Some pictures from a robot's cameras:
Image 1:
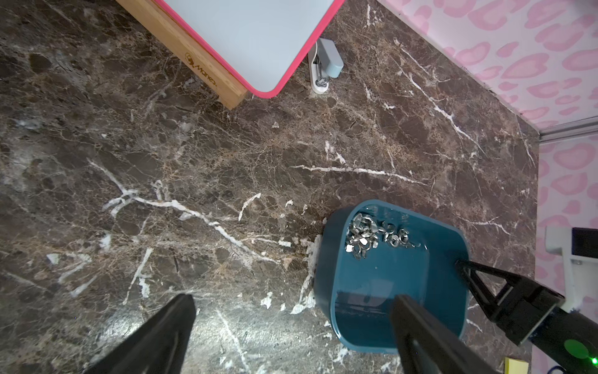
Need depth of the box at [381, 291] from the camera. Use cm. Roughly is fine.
33

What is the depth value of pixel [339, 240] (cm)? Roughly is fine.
24

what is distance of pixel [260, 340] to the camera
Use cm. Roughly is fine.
26

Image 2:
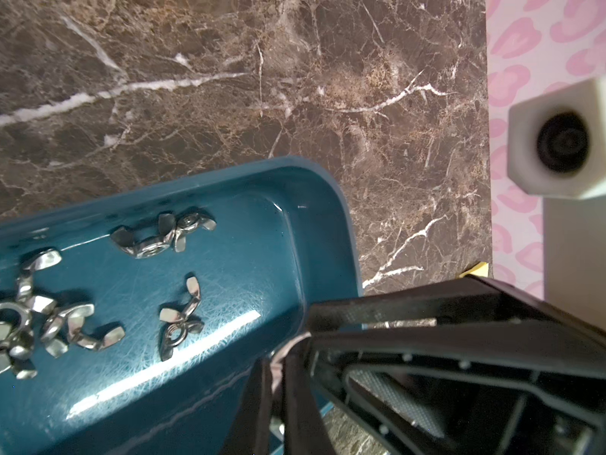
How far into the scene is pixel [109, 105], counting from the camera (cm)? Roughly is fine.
14

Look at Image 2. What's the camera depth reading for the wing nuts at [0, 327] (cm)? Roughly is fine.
11

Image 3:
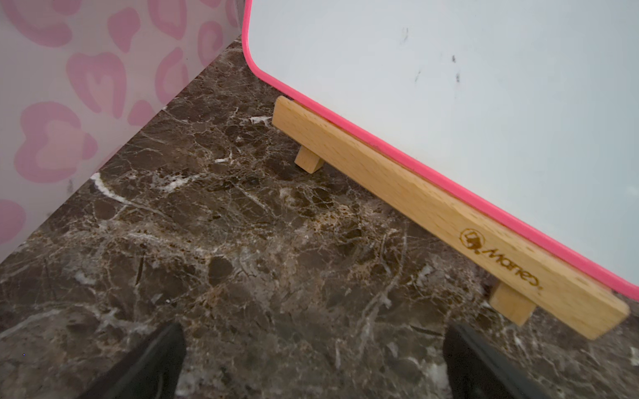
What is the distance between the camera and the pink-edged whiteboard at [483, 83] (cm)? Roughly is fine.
11

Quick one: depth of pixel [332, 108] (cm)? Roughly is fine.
16

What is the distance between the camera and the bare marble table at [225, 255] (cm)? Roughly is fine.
18

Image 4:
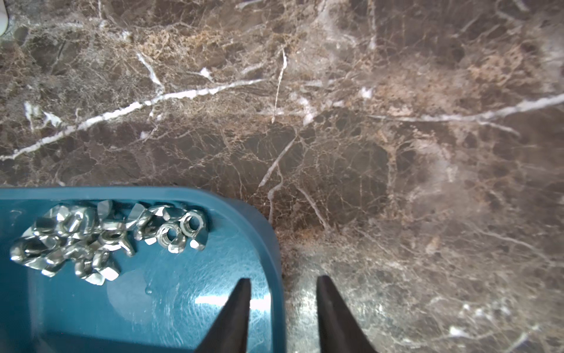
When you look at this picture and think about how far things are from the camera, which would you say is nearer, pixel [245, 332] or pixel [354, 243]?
pixel [245, 332]

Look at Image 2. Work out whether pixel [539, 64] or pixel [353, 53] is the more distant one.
pixel [539, 64]

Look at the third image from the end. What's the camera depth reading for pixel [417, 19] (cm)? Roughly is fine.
32

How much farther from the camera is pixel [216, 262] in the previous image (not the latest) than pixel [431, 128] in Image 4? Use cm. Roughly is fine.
4

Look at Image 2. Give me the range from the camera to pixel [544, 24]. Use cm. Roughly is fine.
44

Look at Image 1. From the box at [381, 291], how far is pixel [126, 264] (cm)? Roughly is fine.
34

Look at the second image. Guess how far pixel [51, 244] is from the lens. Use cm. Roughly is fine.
13

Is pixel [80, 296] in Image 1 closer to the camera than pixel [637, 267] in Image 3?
nope

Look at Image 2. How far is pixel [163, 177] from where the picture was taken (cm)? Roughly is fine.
17

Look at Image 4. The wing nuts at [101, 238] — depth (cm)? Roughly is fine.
16

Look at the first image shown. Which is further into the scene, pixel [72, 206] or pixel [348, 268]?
pixel [348, 268]

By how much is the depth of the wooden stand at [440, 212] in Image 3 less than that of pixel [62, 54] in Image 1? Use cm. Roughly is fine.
7

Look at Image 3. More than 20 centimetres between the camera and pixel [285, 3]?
nope

